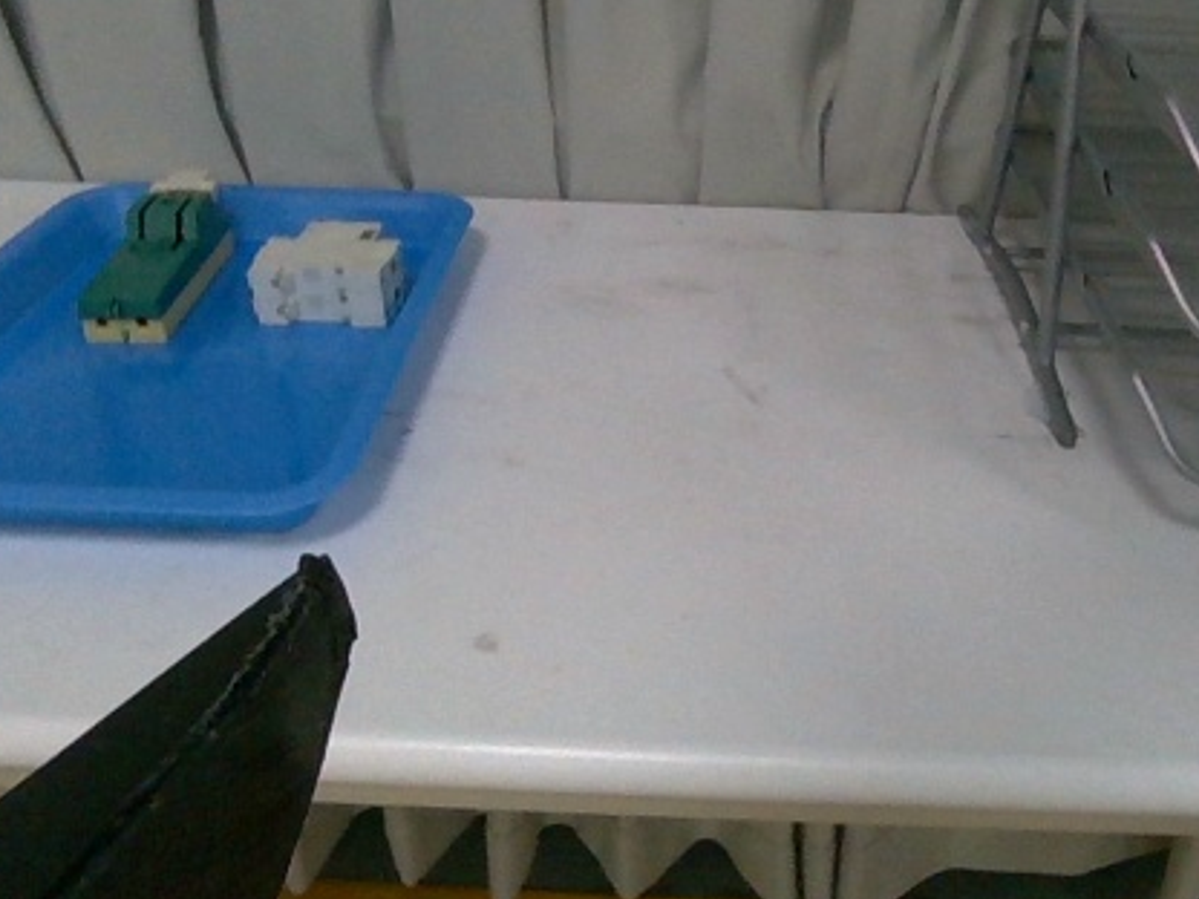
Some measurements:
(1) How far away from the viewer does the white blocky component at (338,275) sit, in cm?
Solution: 65.1 cm
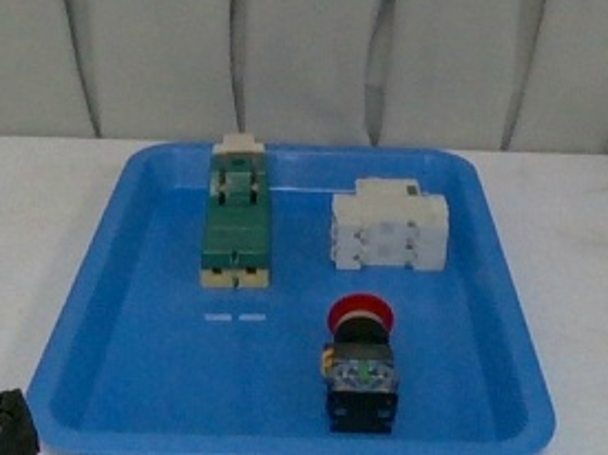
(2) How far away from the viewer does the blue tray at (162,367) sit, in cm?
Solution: 50.9 cm
